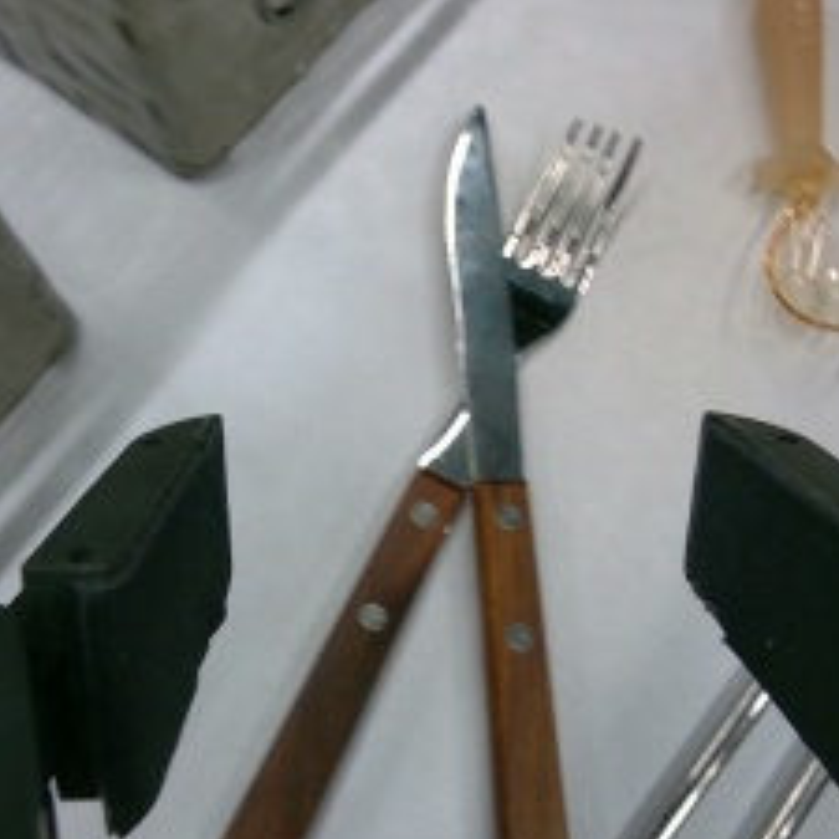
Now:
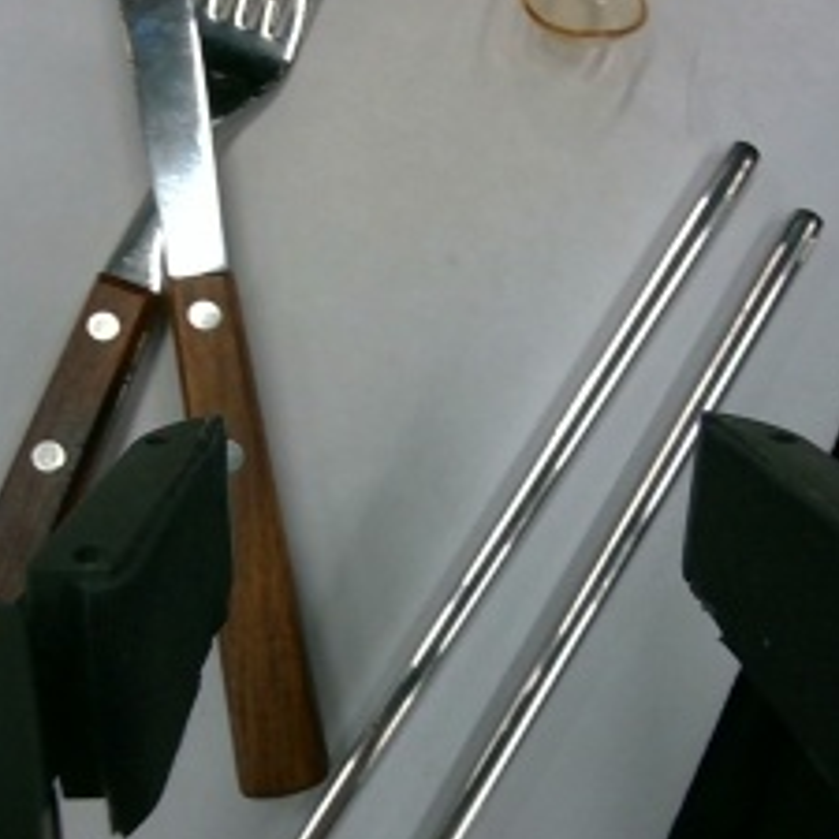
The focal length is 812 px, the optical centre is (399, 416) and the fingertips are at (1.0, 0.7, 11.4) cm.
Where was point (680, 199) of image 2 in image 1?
out of view
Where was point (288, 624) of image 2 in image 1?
[555, 788]
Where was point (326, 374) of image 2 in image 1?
[589, 573]
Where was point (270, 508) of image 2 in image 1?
[546, 687]
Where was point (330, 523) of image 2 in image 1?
[585, 699]
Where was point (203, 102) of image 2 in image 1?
[508, 332]
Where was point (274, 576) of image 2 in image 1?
[545, 743]
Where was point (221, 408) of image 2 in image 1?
[515, 597]
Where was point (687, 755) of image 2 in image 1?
out of view
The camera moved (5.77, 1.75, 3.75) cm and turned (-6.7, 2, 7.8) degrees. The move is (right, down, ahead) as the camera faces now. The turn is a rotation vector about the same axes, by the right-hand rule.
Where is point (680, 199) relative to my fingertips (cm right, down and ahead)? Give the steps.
In image 1: out of view, so can't triangulate
Depth by eye ≈ 17.7 cm
Right of the camera = (x − centre x) × depth / focal length = (680 − 399) × 17.7 / 812 = 6.1 cm
Down from the camera = (y − centre y) × depth / focal length = (199 − 416) × 17.7 / 812 = -4.7 cm
Offset = (right, down, depth) − fingertips = (6.1, -4.7, 17.7) − (1.0, 0.7, 11.4) = (5.1, -5.4, 6.3) cm
Between the fingers? no
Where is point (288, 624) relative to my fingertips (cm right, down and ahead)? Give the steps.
In image 1: (555, 788)
Lens distortion: small
Corrected for the turn = (555, 788) rotated by (6.7, -2, -7.8) degrees = (560, 656)
Parallax in x = 560 − 288 = 272 px
Pixels from centre = 560 − 399 = 161 px
Depth = (focal length × move right − pixels from centre × move ahead) / parallax = (812 × 5.77 − 161 × 3.75) / 272 = (4685.24 − 603.75) / 272 = 4081.49 / 272 = 15.0 cm
Right of the camera = (x − centre x) × depth / focal length = (288 − 399) × 15.0 / 812 = -2.1 cm
Down from the camera = (y − centre y) × depth / focal length = (624 − 416) × 15.0 / 812 = 3.8 cm
Offset = (right, down, depth) − fingertips = (-2.1, 3.8, 15.0) − (1.0, 0.7, 11.4) = (-3.1, 3.1, 3.6) cm
Between the fingers? no
